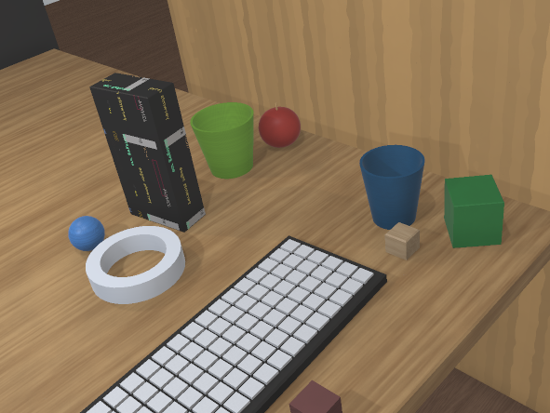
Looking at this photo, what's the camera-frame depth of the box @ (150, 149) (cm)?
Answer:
72.5
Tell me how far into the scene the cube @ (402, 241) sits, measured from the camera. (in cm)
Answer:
66.9
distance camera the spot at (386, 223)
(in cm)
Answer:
72.4
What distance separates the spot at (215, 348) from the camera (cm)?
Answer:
59.1
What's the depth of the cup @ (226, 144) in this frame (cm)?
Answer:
82.9
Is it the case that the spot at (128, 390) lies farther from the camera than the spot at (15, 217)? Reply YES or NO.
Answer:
NO
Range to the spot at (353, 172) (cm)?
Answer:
84.0
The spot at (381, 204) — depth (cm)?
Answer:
70.7
